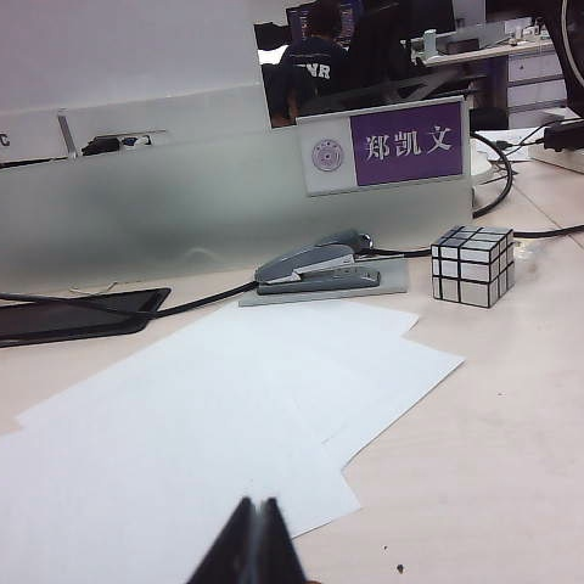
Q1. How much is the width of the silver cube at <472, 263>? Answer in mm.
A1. 79mm

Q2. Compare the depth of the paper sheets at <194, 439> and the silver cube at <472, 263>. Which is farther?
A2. The silver cube

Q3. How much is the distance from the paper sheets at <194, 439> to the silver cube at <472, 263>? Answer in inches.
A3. 11.3in

